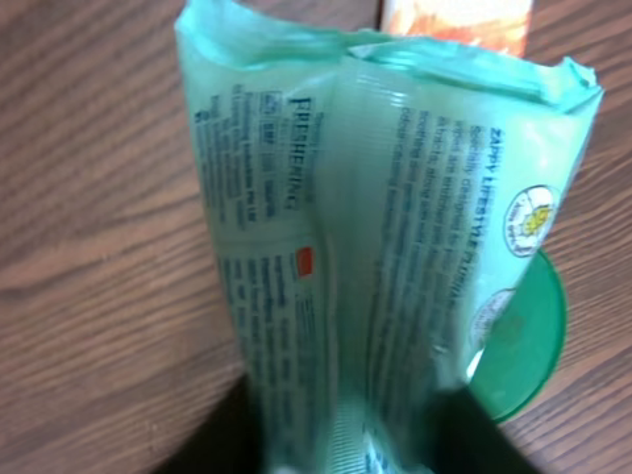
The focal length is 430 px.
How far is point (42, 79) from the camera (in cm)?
17.3
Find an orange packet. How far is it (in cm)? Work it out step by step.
Location: (485, 24)
Opposite edges: (382, 28), (527, 28)
Size in the image = 527 - 382 = 145 px
Real size ≈ 5.3 cm
Depth = focal length × real size / size in the image = 430 × 5.3 / 145 = 15.7 cm
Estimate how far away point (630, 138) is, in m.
0.195
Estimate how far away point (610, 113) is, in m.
0.192
